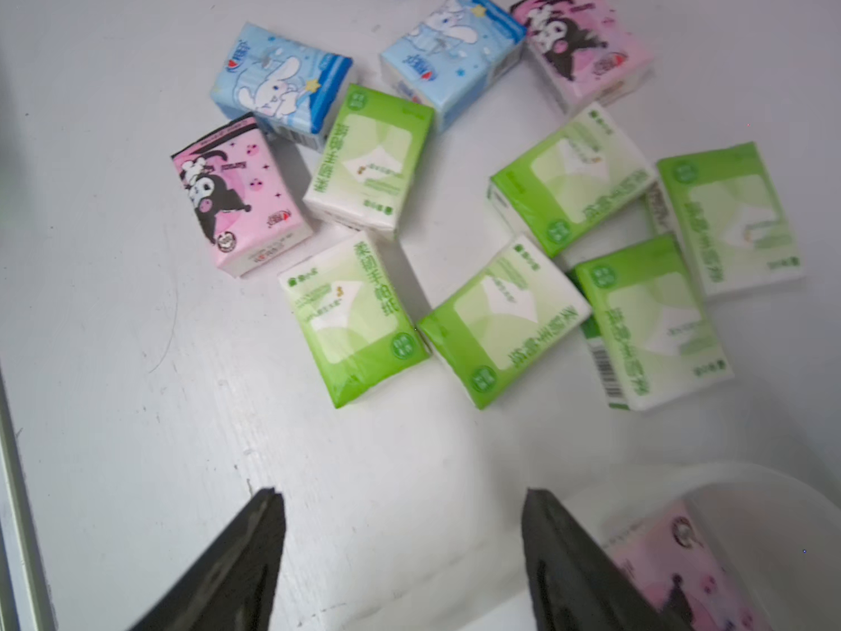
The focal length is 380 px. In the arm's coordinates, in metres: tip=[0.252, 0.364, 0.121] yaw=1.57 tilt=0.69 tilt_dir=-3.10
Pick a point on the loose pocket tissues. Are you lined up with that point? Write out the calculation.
Loose pocket tissues: pixel (501, 321)
Spot straight below the gripper: (402, 444)
Error right in the image ≈ 0.050 m
Error up in the image ≈ 0.059 m
Image right, in the arm's axes = (cos(yaw), sin(yaw)) = (cos(1.57), sin(1.57)) = (0.001, 1.000)
Image up, in the arm's axes = (-sin(yaw), cos(yaw)) = (-1.000, 0.001)
Move = error right × image right + error up × image up = 0.050 × (0.001, 1.000) + 0.059 × (-1.000, 0.001) = (-0.059, 0.050) m
New position = tip + move = (0.252, 0.364) + (-0.059, 0.050) = (0.193, 0.414) m
Length of the move = √((-0.059)² + 0.050²) = 0.077 m
Lined up (within 0.02 m)? 0.077 ≥ 0.02, so no
